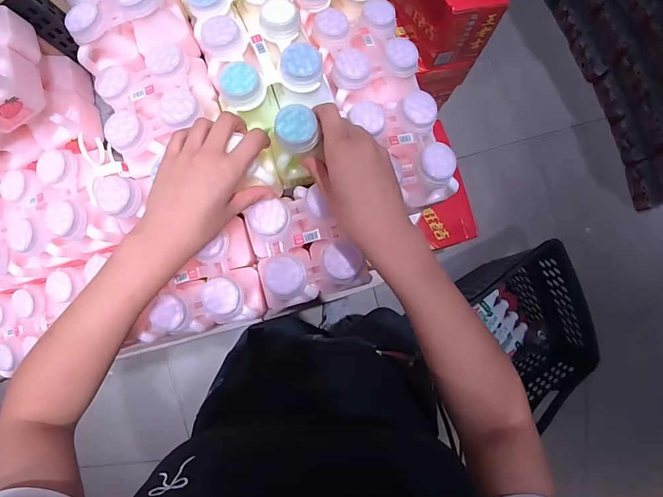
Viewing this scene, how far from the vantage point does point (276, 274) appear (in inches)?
15.29

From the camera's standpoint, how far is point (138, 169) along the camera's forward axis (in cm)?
40.2

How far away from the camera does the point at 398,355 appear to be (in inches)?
19.07

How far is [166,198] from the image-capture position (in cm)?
30.9

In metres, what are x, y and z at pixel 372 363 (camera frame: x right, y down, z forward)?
(0.050, 0.124, 0.445)

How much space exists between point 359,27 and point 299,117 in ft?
0.524

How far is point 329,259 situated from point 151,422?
130.0cm

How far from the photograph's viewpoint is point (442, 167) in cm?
39.8

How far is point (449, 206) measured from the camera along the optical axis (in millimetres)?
1050

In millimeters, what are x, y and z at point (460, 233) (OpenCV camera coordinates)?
(351, -42, 1062)

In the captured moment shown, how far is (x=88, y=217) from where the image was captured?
1.196ft

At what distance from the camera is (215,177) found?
1.038ft

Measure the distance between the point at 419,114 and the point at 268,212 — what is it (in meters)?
0.185

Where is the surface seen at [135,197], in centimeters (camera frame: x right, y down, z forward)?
(-18.2, -5.0, 35.2)

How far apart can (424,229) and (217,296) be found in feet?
2.445

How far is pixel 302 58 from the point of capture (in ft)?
1.153

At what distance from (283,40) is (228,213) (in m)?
0.189
